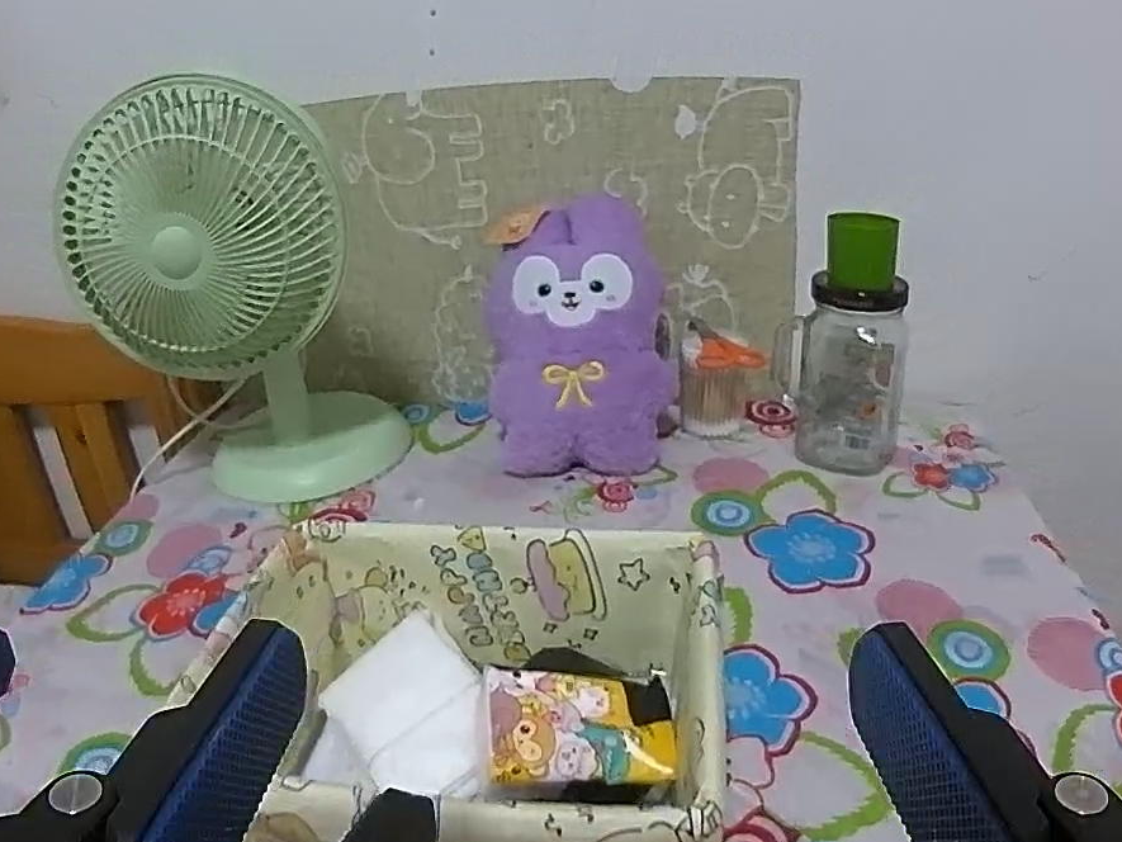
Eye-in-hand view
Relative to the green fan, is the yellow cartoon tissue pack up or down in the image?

down

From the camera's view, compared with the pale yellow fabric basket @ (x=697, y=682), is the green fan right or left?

left

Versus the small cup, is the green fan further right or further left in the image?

left

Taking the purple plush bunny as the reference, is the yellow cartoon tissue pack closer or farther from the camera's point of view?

closer

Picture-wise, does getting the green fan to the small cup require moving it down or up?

down

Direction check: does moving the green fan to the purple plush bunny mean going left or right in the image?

right

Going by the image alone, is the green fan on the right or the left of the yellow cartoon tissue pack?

left

